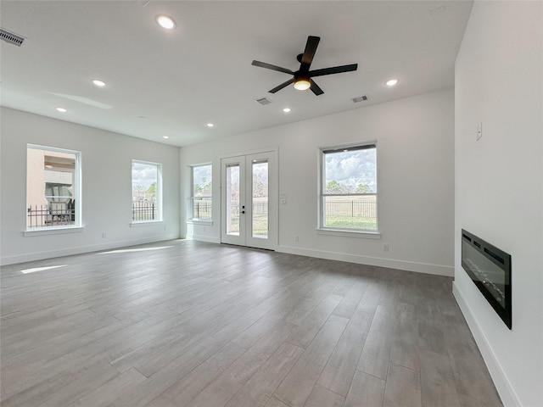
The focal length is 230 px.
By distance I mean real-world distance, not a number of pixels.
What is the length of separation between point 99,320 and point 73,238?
3.99 m

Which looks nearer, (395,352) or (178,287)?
(395,352)

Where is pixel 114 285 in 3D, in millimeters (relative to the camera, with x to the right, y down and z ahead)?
(-2212, 1151, 3186)

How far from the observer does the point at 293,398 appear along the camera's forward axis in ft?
4.48

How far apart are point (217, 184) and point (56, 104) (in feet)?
11.5

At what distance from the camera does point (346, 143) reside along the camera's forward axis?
4.43 m

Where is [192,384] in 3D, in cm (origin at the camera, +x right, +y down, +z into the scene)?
(-51, 117, 146)

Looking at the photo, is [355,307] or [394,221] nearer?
[355,307]

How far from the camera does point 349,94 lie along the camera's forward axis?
370 centimetres

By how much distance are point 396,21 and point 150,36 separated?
2454mm

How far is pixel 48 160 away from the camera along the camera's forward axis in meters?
4.87

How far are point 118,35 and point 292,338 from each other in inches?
134

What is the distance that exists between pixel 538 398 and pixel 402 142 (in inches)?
143

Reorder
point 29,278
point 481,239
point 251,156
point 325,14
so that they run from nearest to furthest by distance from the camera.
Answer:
point 481,239 → point 325,14 → point 29,278 → point 251,156

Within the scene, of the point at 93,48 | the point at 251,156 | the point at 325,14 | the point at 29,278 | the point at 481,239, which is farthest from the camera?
the point at 251,156

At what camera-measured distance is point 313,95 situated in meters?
3.70

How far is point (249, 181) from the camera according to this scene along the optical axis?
5.76 metres

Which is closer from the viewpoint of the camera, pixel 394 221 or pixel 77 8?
pixel 77 8

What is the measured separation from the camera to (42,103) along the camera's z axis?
13.2 ft

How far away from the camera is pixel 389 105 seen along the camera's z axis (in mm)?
3992

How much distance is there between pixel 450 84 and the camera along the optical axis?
339 cm

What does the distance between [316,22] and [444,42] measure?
1.47 meters

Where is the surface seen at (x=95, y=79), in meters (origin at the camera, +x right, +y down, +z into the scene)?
(-2.47, -1.74, 3.17)
